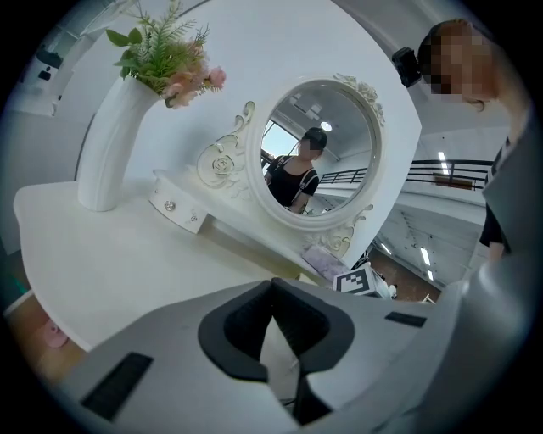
The 3D distance between the spot at pixel x=170, y=234 and the spot at pixel x=162, y=141 comes to 359 mm.
Between the spot at pixel x=193, y=251 and the spot at pixel x=254, y=192, the distance is 242 mm.
Along the camera's viewing axis, the spot at pixel x=220, y=257 is 304 mm out.
Looking at the spot at pixel x=184, y=222 and the spot at pixel x=254, y=192, what sits nearer the lens is the spot at pixel x=184, y=222.
In camera coordinates, the spot at pixel x=193, y=251 has a depth of 260 mm.
Depth-wise, of the spot at pixel x=271, y=96 and the spot at pixel x=170, y=234, the nearer is the spot at pixel x=170, y=234.
